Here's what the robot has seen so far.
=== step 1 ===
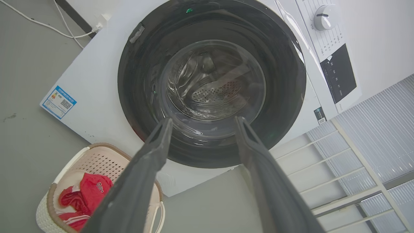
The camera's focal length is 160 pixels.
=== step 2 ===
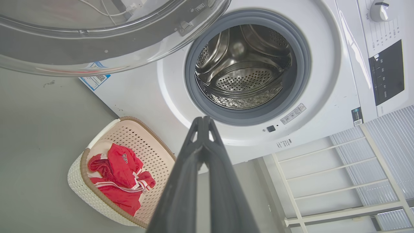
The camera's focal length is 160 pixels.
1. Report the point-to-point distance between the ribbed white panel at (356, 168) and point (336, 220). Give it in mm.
About 494 mm
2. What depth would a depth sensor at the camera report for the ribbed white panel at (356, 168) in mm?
About 1306 mm
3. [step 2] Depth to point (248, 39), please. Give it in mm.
About 735 mm
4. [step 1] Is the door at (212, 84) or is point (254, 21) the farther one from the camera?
The door at (212, 84)
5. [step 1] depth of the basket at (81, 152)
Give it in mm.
About 389 mm
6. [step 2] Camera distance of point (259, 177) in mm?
About 1713 mm
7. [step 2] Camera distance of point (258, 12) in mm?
About 369 mm
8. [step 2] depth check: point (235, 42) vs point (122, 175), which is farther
Point (235, 42)
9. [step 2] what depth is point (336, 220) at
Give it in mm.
About 1326 mm
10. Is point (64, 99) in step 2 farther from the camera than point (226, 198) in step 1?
No
